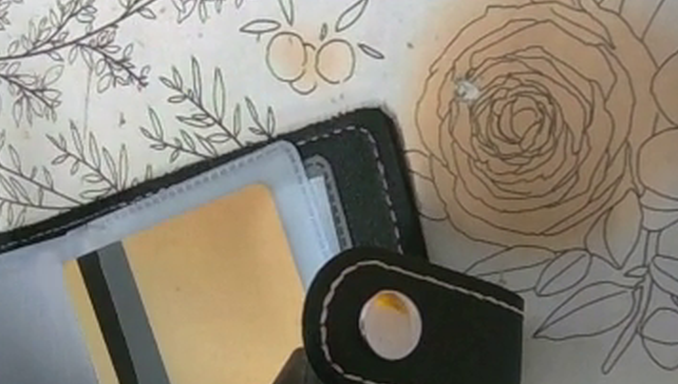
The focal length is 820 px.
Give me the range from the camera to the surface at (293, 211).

15.4 centimeters

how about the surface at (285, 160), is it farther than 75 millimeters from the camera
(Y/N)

Y

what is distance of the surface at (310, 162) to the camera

15.4 centimeters

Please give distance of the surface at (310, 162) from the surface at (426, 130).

2.2 centimeters

